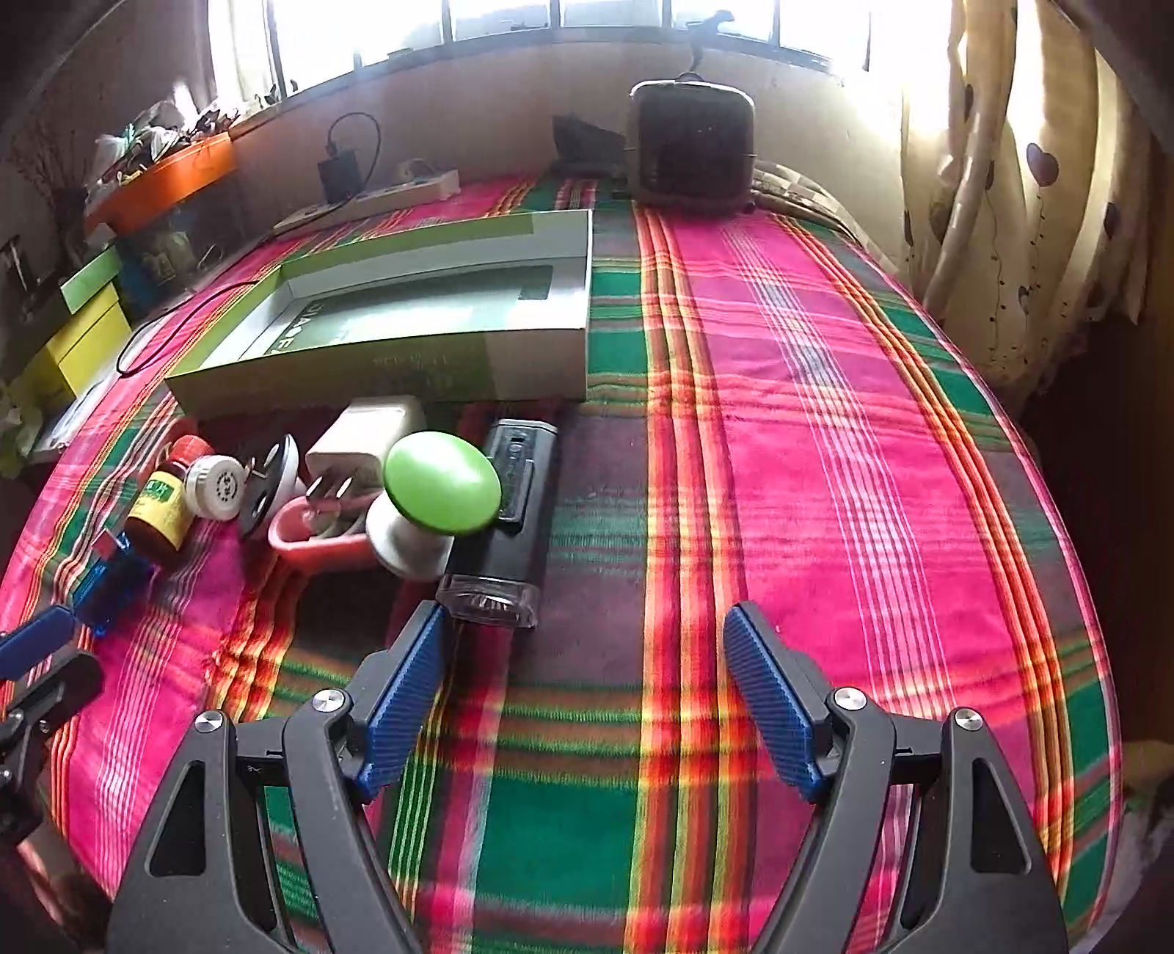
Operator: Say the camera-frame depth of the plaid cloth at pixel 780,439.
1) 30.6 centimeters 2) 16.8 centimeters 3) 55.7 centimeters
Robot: 2
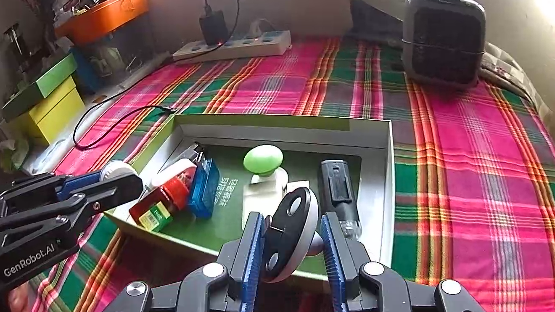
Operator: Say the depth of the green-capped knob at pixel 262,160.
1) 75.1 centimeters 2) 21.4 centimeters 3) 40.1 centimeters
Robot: 2
